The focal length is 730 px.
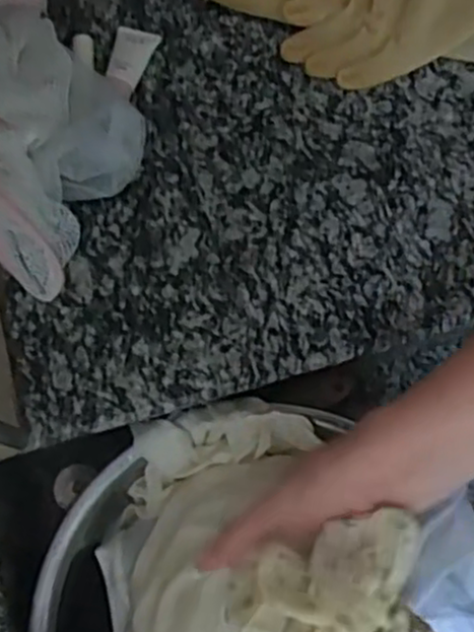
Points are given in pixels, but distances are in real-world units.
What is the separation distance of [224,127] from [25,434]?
291 mm

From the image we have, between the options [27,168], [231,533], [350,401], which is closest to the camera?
[231,533]

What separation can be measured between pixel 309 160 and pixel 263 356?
0.549 feet

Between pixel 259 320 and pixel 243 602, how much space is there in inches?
8.72

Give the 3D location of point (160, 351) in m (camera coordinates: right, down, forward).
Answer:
(-0.058, 0.028, 0.565)

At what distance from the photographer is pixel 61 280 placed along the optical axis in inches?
22.26

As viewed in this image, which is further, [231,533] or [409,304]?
[409,304]

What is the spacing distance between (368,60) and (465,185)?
0.437ft

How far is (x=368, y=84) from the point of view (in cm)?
61.2

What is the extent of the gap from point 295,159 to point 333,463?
285mm

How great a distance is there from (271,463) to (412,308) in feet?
0.56

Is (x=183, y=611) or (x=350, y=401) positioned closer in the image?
(x=183, y=611)

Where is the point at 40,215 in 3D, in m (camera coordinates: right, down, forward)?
(-0.144, -0.073, 0.547)

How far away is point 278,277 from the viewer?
0.58 m

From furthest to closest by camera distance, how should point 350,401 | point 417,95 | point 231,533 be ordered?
point 350,401 > point 417,95 > point 231,533

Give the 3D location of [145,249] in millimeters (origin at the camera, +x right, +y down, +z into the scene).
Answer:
(-72, -53, 586)

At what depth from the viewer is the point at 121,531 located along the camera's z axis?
2.098ft

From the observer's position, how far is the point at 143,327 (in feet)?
1.87

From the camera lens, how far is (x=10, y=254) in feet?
1.82

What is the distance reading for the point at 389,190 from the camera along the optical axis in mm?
590

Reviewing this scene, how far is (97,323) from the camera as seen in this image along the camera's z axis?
22.54 inches

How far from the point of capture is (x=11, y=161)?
1.796 ft
